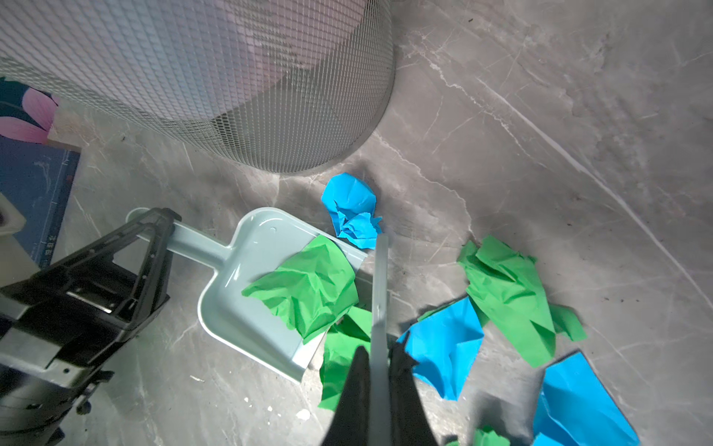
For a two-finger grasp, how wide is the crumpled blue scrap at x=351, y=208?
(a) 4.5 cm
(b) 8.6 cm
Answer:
a
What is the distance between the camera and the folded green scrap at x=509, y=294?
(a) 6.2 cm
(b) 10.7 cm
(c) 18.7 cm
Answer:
c
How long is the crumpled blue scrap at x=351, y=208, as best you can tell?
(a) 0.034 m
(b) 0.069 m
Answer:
b
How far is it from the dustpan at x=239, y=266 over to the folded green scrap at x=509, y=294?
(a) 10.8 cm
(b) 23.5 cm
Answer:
b
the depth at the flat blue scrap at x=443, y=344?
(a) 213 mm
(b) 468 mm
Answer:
a
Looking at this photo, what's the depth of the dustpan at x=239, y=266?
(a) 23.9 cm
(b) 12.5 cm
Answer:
a
